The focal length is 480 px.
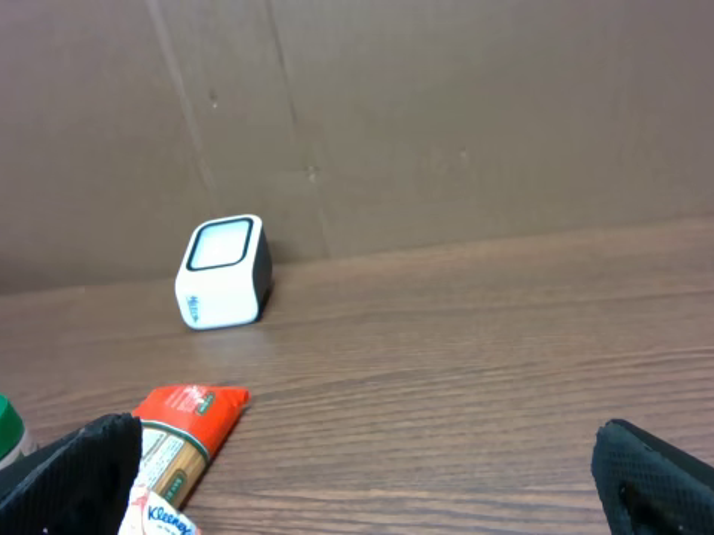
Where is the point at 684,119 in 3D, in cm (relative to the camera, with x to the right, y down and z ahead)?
(36.1, -16.3, 51.8)

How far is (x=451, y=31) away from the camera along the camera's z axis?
0.522 metres

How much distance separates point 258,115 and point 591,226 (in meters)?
0.434

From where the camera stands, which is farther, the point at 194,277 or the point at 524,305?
the point at 194,277

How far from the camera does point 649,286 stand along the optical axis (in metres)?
0.453

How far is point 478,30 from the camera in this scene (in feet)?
1.694

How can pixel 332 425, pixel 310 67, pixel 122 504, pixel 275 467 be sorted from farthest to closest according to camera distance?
pixel 310 67
pixel 332 425
pixel 275 467
pixel 122 504

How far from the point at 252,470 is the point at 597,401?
0.819ft

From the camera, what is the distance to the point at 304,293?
580 mm

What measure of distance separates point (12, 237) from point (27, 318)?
0.547 feet

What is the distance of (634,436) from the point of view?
0.268 feet

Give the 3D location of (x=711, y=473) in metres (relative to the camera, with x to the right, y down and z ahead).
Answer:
(0.051, 0.030, 0.068)

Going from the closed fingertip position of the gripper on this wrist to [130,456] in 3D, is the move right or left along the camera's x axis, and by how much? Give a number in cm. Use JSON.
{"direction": "left", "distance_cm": 4.6}

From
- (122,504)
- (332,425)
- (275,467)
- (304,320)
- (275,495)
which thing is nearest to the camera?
(122,504)

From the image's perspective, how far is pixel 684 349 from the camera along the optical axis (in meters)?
0.364

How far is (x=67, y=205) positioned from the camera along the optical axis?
71.5 centimetres

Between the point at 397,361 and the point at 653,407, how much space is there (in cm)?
19.5

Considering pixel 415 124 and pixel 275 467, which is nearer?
pixel 275 467

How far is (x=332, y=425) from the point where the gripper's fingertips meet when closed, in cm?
28.9

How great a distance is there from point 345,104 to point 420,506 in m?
0.445

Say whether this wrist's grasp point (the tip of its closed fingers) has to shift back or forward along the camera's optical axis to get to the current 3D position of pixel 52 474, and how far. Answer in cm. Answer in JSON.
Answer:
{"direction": "back", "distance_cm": 2.3}

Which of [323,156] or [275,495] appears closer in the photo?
[275,495]

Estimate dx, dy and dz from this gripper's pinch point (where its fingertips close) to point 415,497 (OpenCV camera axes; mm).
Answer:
(35, 108, 204)

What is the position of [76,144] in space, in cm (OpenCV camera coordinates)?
(-38.5, -16.9, 66.6)

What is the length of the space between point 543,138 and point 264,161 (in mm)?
344

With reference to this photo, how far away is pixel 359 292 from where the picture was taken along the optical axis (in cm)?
55.7

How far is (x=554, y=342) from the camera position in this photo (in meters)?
0.405
